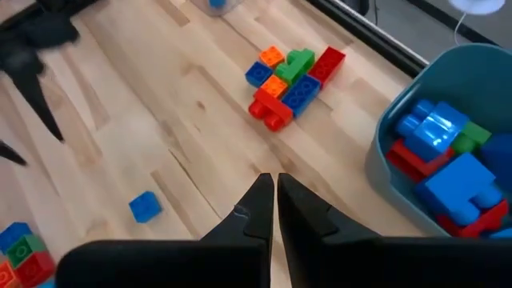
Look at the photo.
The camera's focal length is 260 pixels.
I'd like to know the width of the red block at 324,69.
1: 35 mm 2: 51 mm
1
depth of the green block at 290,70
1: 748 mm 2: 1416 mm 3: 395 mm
3
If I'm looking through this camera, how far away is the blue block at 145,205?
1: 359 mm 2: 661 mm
1
